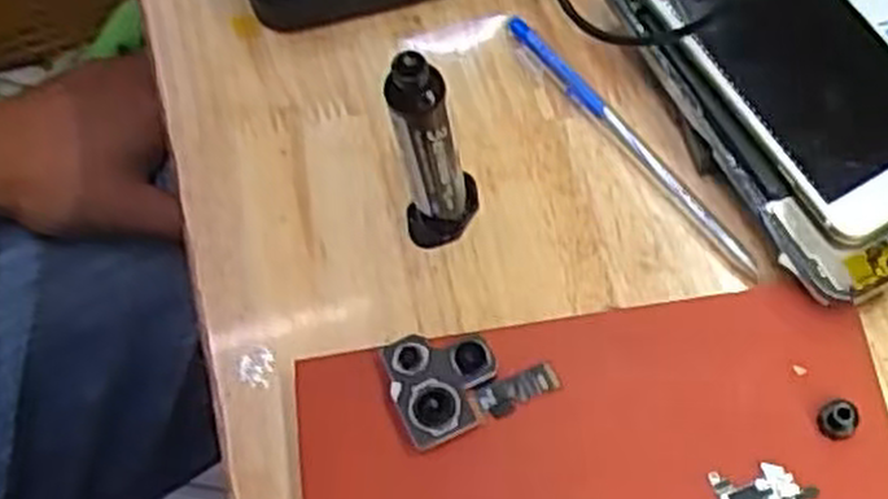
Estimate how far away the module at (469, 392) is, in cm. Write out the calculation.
Edges: (402, 430), (549, 364)
Actual size: about 5.4 cm
Size in the image = sqrt((549 - 402)^2 + (430 - 364)^2) = 161 px
Focal length: about 1000 px
Depth = focal length * actual size / size in the image = 1000 * 5.4 / 161 = 33.5 cm
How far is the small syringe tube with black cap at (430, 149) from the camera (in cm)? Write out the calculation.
Edges: (414, 50), (449, 244)
Actual size: about 6.4 cm
Size in the image = sqrt((449 - 414)^2 + (244 - 50)^2) = 197 px
Depth = focal length * actual size / size in the image = 1000 * 6.4 / 197 = 32.5 cm
